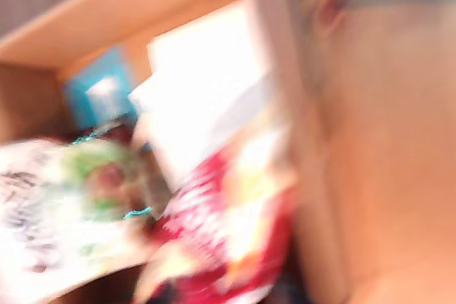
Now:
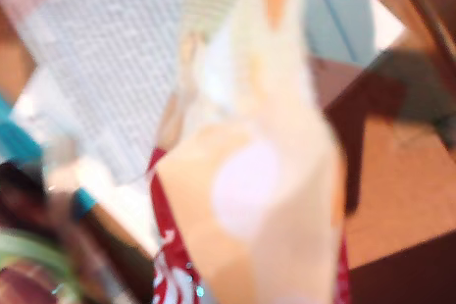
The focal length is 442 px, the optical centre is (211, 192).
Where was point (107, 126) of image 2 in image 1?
[172, 117]
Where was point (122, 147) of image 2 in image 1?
[175, 129]
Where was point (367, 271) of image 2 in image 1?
hidden
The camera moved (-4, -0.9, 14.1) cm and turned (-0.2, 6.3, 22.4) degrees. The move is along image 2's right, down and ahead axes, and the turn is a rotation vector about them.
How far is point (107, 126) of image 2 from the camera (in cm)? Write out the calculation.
Match in image 1: (172, 117)
Lens distortion: small
With the camera's turn undone = (172, 117) rotated by (0.2, -6.3, -22.4) degrees = (97, 144)
Shift in y = 144 - 126 = 18 px
Pixels from centre = 144 - 192 = -48 px
Depth = (focal length * move down - pixels from centre * move ahead) / shift = (442 * (-0.9) - (-48) * 14.1) / 18 = (-397.8 - (-676.8)) / 18 = 279 / 18 = 15.5 cm
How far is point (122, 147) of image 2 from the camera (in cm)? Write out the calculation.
Match in image 1: (175, 129)
Lens distortion: small
With the camera's turn undone = (175, 129) rotated by (0.2, -6.3, -22.4) degrees = (104, 155)
Shift in x = 104 - 122 = -18 px
Pixels from centre = 104 - 211 = -107 px
Depth = (focal length * move right - pixels from centre * move ahead) / shift = (442 * (-4) - (-107) * 14.1) / (-18) = (-1768 - (-1508.7)) / (-18) = -259.3 / (-18) = 14.4 cm
